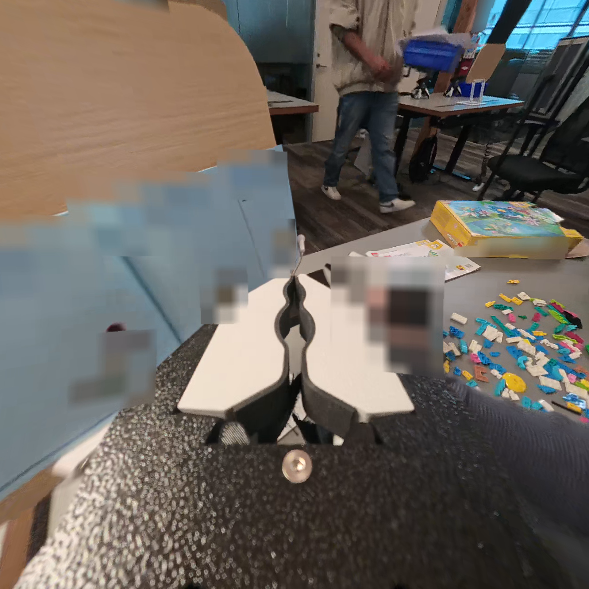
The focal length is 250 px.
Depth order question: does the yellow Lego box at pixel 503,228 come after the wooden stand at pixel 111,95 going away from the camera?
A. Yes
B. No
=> A. Yes
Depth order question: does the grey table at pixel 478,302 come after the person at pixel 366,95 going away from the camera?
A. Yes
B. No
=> B. No
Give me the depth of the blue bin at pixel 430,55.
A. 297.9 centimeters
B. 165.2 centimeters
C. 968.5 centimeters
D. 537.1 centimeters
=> B. 165.2 centimeters
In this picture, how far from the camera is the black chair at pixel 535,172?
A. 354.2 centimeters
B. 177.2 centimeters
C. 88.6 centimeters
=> B. 177.2 centimeters
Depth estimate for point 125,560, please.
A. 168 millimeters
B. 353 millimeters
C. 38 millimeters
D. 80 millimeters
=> C. 38 millimeters
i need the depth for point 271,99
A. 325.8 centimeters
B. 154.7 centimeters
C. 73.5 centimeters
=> B. 154.7 centimeters
